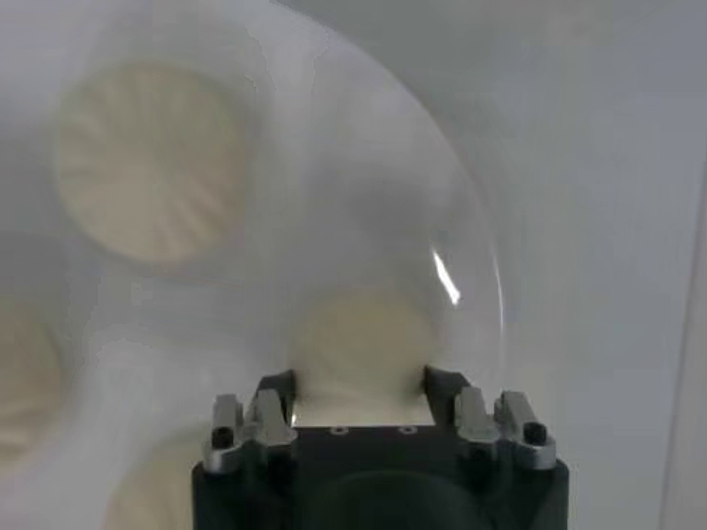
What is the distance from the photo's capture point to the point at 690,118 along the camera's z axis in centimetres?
32.3

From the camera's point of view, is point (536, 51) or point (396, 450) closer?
point (396, 450)

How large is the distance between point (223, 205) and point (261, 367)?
80 mm

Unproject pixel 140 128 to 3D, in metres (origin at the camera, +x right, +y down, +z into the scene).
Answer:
(-0.093, -0.059, 0.204)

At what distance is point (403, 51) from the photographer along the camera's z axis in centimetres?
25.3

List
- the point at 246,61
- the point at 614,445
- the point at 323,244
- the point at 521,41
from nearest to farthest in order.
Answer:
1. the point at 246,61
2. the point at 323,244
3. the point at 521,41
4. the point at 614,445

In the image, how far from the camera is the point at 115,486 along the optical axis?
0.209 m

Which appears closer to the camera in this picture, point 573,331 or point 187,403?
point 187,403

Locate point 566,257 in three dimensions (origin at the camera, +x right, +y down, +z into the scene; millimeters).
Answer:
(130, -5, 293)

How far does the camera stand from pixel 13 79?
0.592 feet

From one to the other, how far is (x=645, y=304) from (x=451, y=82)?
0.643 ft

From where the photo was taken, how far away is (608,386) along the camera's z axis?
1.015ft

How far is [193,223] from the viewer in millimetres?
216

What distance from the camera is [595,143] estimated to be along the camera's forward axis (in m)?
0.297

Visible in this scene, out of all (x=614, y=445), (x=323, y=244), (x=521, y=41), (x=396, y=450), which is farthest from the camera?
(x=614, y=445)

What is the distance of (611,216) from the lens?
11.94 inches

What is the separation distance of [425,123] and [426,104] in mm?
36

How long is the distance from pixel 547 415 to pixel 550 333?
0.168 ft

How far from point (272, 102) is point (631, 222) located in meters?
0.239

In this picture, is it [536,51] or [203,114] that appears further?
[536,51]

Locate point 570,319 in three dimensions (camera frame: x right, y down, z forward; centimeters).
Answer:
(13.5, 3.4, 29.6)

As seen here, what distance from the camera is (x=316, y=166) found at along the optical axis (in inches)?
9.05

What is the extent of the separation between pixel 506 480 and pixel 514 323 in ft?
0.491
